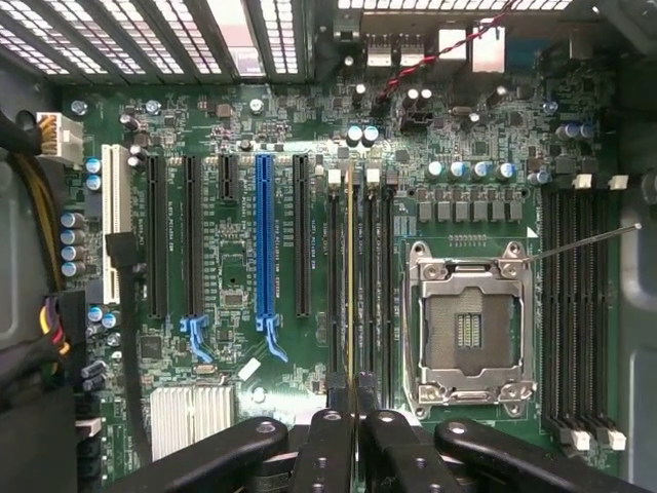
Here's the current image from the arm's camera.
Where along the depth axis is point [362, 212], counting from the camera?
Answer: The distance between the lens and point [362, 212] is 229 mm.
Tell me the distance between the camera and point [361, 209].
Answer: From the viewpoint of this photo, point [361, 209] is 229 mm away.
From the camera, how far is point [92, 359]?
Answer: Measured from the camera, point [92, 359] is 229 mm away.
Please compute the straight-line distance between point [361, 209] and point [260, 391].
Answer: Measured in 3D, the distance from point [361, 209] to point [260, 391] is 119 mm.
How far back from the lens is point [589, 28]?
Answer: Point [589, 28] sits 207 mm from the camera.
